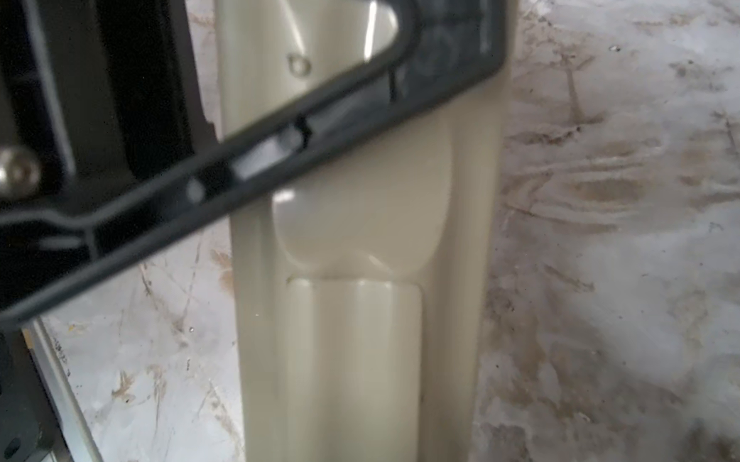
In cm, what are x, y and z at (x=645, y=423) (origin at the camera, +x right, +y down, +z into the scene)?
(9.1, 6.0, 16.4)

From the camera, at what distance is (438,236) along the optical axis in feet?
0.26

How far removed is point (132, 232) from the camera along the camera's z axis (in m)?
0.07

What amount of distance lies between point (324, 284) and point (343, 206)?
0.043 feet

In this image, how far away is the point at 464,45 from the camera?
0.07 m

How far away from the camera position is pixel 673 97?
19.3 centimetres

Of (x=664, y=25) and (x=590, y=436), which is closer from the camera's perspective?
(x=590, y=436)

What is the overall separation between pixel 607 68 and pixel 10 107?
0.689 ft

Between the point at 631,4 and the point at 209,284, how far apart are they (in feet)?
0.73

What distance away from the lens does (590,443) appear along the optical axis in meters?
0.17

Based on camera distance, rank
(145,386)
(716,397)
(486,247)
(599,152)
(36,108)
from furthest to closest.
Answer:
1. (145,386)
2. (599,152)
3. (716,397)
4. (486,247)
5. (36,108)

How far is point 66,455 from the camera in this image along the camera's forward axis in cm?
22.9

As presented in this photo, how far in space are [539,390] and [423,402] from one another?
104mm

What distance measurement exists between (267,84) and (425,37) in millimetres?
25

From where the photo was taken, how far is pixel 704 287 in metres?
0.17

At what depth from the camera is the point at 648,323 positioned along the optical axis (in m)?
0.17

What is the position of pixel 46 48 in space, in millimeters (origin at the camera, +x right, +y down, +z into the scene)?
(-44, -23, 63)

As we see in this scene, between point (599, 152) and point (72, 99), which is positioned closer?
point (72, 99)

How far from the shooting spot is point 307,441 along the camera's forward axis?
8.7 cm

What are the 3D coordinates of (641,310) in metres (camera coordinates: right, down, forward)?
(0.096, 0.026, 0.174)

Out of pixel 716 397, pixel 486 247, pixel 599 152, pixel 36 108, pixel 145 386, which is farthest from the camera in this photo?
pixel 145 386

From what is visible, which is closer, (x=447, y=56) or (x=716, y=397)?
(x=447, y=56)

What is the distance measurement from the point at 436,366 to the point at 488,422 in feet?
0.34
